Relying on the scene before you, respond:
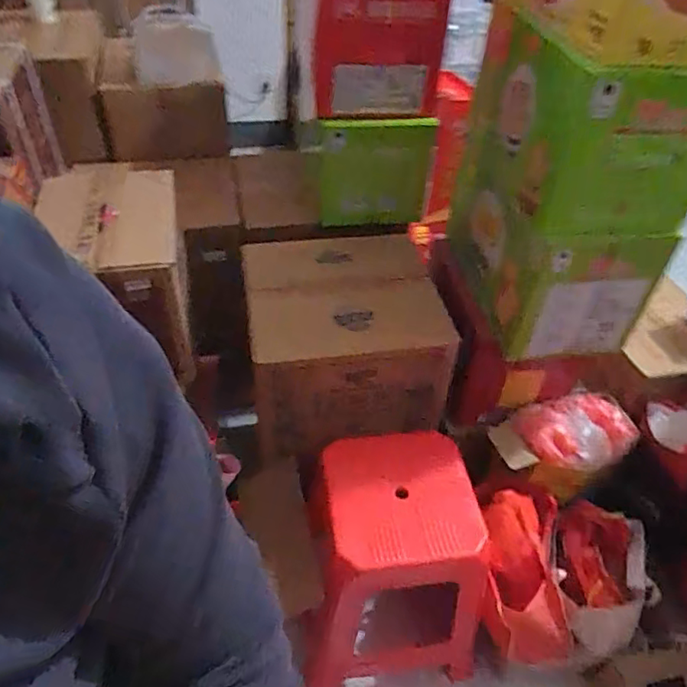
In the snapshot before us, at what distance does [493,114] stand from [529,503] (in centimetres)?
77.3

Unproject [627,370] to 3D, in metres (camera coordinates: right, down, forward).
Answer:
(0.632, 0.060, 1.264)

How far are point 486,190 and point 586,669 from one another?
3.371ft

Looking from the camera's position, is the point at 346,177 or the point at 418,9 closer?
the point at 418,9

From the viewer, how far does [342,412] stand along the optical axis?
1103mm

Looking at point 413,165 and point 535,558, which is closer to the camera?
point 535,558

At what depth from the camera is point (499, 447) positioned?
3.955 ft

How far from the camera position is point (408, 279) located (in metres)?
1.19

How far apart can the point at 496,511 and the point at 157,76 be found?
1350 millimetres

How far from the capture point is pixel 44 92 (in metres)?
1.29

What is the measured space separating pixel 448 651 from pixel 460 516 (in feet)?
1.08

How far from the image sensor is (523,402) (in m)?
1.26

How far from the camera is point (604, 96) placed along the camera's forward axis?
0.77m

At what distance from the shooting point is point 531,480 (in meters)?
1.23

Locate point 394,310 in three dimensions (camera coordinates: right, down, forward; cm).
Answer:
(10.2, -6.7, 114.2)

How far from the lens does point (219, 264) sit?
1289 mm

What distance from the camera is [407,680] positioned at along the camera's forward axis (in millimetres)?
1460

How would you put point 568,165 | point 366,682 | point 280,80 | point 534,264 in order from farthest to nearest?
1. point 280,80
2. point 366,682
3. point 534,264
4. point 568,165

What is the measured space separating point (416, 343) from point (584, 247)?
339 mm

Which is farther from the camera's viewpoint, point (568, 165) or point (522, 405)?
point (522, 405)

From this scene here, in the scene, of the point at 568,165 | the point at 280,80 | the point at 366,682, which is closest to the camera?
the point at 568,165

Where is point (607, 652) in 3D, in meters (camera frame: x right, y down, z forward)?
(0.537, 0.628, 1.154)

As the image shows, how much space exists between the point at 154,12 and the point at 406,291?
3.326ft
